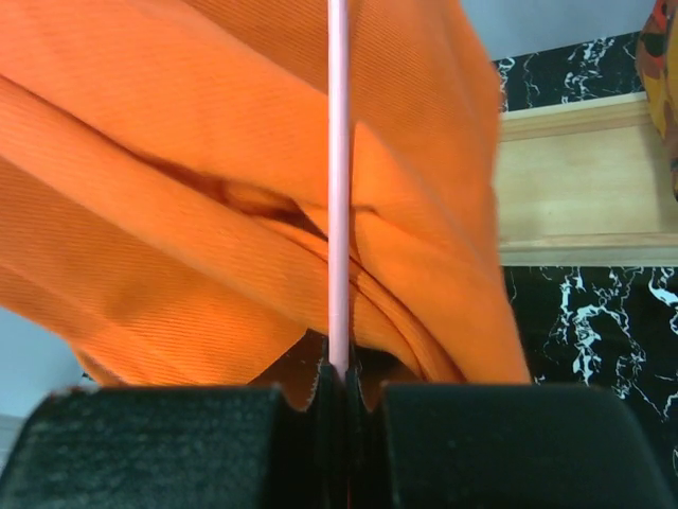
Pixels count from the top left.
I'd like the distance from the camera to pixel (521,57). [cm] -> 74 cm
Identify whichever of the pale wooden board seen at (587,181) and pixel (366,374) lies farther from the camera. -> The pale wooden board seen at (587,181)
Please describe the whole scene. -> A large piece of orange fabric fills much of the view, directly beyond two dark gripper jaws, and a thin pink rod runs vertically through the middle of the image. On the right, a pale wooden tray or board rests on a black surface with white veining. A patterned item in yellow, red and green is partly visible at the upper right edge.
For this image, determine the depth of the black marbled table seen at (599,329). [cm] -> 48 cm
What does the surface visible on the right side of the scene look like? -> It is a black surface with white, marble-like veining.
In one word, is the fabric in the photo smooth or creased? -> Creased
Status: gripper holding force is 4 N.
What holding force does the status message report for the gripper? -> The reported holding force is 4 N.
